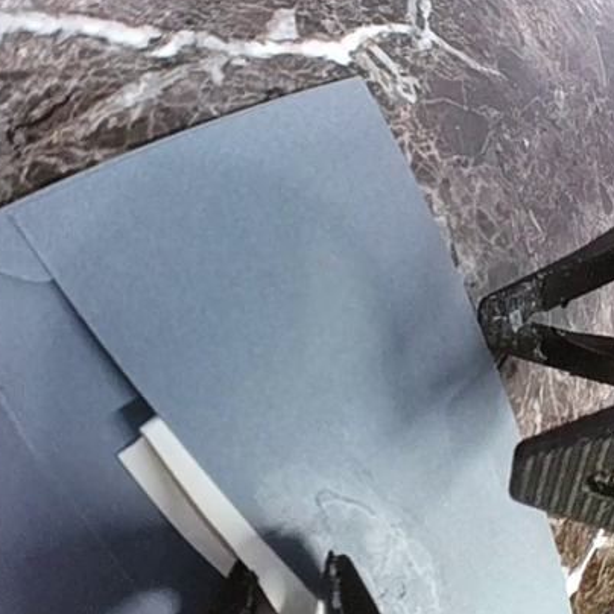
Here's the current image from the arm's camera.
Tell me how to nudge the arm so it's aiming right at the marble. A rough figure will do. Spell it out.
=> left by forty-seven millimetres and up by ninety-five millimetres
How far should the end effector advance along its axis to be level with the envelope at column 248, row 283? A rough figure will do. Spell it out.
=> thirty-one millimetres
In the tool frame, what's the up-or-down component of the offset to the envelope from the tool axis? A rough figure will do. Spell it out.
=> up by forty-nine millimetres
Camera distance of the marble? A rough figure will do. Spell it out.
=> eighty-four millimetres
